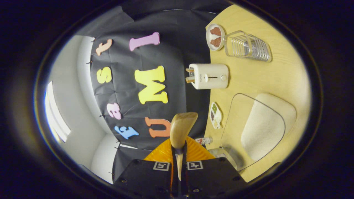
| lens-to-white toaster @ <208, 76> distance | 33.2cm |
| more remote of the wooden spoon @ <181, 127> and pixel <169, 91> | Pixel <169, 91> |
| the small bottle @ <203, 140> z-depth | 57.3cm |
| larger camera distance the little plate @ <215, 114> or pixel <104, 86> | Pixel <104, 86> |
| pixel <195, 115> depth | 9.6cm |
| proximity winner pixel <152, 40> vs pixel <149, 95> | Pixel <152, 40> |
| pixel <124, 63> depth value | 66.5cm |
